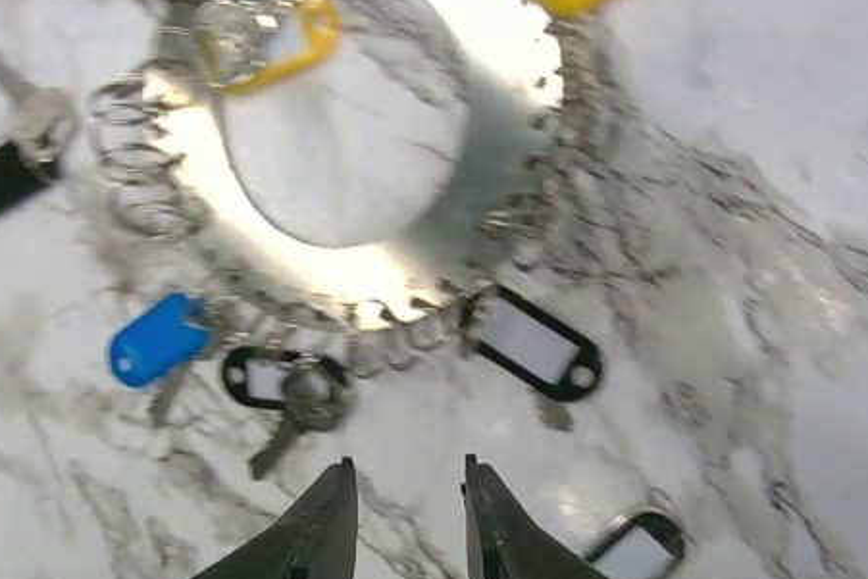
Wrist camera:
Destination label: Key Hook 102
Work out how far left or right the point seen at (0, 177) is from the claw. Use centimetres. Answer: left: 16
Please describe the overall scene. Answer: A large, shiny metal ring lies on a white surface with grey marble-like veining, with smaller metal rings along its edge. Keys and coloured tags are arranged around it, and two dark gripper fingers extend into view from the bottom. The image is somewhat blurry.
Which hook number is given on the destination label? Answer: Hook 102
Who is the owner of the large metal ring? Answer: The photo does not show who owns the metal ring.
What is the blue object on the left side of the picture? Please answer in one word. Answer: Tag
